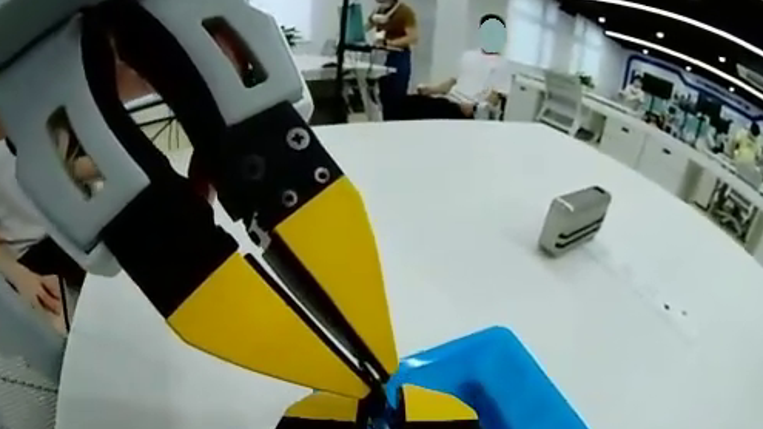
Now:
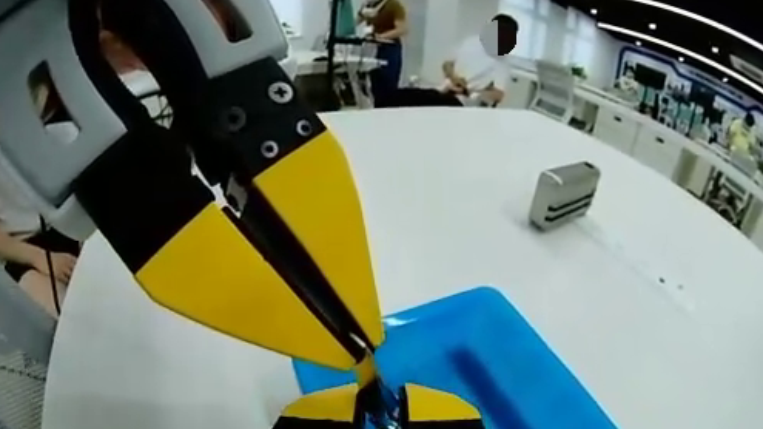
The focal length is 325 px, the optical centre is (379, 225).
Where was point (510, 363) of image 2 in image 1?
[518, 399]
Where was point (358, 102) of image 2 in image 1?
[366, 109]
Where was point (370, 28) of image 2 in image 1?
[380, 34]
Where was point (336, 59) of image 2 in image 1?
[346, 65]
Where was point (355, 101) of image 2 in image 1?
[363, 108]
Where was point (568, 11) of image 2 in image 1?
[576, 19]
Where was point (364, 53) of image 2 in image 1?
[373, 60]
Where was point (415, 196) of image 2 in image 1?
[426, 220]
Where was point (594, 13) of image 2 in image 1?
[602, 21]
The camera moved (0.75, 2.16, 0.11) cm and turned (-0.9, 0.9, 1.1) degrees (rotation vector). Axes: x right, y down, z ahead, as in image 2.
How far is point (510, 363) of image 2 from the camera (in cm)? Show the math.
Match in image 1: (518, 399)
Lens distortion: too large to triangulate
Depth by eye ≈ 16.7 cm
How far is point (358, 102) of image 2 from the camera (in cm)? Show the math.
Match in image 1: (366, 109)
Lens distortion: small
Without the rotation = (366, 109) rotated by (0.9, -0.9, -1.1) degrees = (359, 103)
Disparity in x = 359 − 358 = 1 px, too small to triangulate
Depth by eye ≈ 225.2 cm
